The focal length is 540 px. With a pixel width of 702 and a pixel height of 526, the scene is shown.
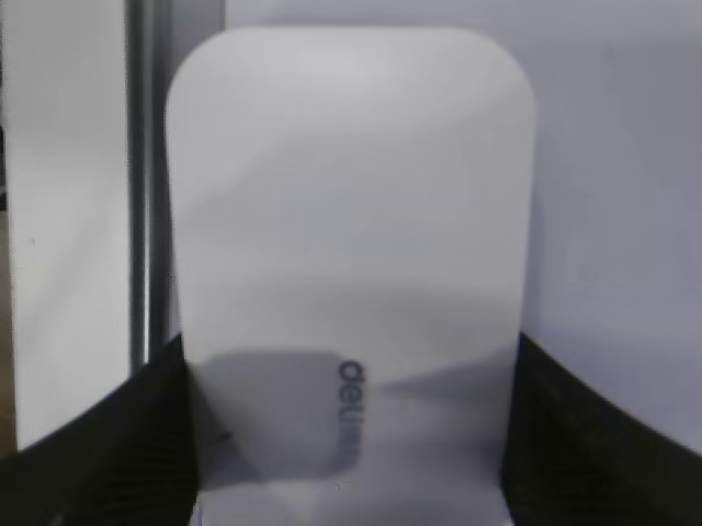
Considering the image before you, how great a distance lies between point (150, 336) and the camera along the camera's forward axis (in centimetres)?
14.0

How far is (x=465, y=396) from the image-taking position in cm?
9.9

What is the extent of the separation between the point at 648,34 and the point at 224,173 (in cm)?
10.0

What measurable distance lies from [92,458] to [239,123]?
0.05 meters

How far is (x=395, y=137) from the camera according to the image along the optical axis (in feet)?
0.28

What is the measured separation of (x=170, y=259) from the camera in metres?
0.14

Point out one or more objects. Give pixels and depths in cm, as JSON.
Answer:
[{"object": "white eraser", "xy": [351, 197], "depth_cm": 8.9}, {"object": "blackboard", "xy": [614, 164], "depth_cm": 13.1}]

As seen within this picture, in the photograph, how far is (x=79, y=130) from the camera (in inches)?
4.86

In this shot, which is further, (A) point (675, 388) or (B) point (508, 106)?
(A) point (675, 388)

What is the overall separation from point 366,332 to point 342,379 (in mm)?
10

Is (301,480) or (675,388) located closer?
(301,480)

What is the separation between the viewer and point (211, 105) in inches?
3.33

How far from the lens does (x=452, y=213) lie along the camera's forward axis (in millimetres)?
90

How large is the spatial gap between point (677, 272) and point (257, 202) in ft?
0.37

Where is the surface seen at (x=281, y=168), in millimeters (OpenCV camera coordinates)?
(-12, -12, 87)

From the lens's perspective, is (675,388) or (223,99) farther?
(675,388)

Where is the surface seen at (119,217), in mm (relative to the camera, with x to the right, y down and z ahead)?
(-56, -6, 130)

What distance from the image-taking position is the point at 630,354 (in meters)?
0.15
